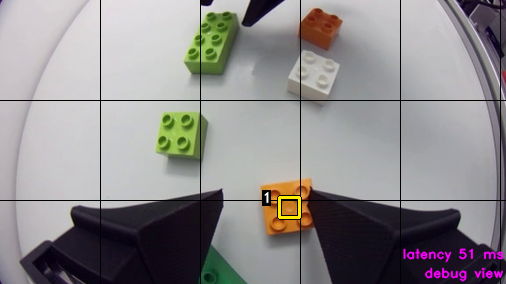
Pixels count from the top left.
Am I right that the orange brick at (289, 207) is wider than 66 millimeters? no
